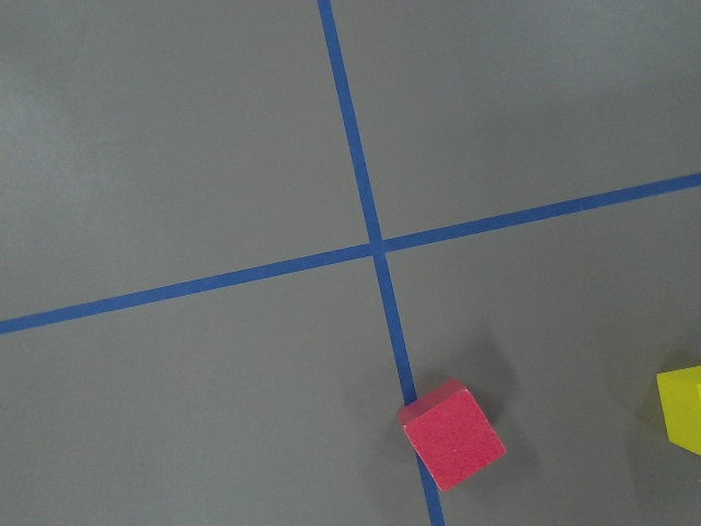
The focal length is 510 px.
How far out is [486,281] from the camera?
15.40 inches

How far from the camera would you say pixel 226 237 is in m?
0.39

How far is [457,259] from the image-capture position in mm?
392

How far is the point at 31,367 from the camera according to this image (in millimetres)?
389

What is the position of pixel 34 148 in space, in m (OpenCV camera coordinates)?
(-0.249, -0.092, 0.399)

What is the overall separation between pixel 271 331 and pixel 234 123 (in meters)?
0.17

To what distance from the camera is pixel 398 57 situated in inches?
15.81

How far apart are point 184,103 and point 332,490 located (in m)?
0.32

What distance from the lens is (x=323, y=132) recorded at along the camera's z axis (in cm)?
39.8

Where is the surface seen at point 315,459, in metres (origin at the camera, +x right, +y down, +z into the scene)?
(-0.026, 0.147, 0.384)

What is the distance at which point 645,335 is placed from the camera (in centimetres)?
38.8

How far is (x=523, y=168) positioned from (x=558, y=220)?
0.05 m

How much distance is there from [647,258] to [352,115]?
0.25m

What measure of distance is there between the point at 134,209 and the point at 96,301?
0.08 meters

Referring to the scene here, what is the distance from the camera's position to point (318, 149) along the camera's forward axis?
39.8cm

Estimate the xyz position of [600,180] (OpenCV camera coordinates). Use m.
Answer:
(0.194, -0.066, 0.395)

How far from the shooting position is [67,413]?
1.270 ft

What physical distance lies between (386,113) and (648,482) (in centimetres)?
34.6
